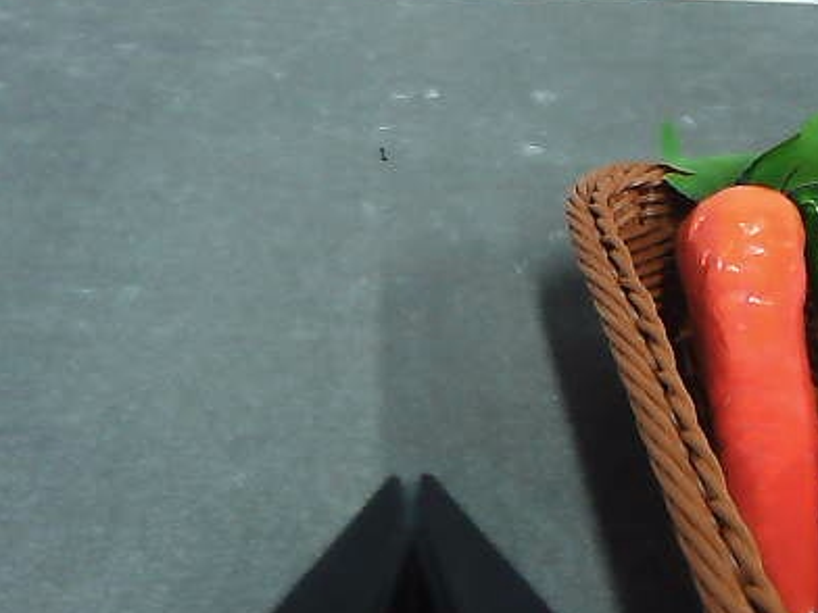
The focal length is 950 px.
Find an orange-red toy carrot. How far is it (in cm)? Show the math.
Location: (741, 240)
Endpoints: (712, 417), (816, 408)
Span in the image = √((816 − 712)² + (417 − 408)²) = 104 px
True span ≈ 2.9 cm
Distance = focal length × true span / span in the image = 950 × 2.9 / 104 = 26.5 cm
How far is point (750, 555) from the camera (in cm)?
19.2
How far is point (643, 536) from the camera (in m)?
0.280
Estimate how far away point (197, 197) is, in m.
0.436
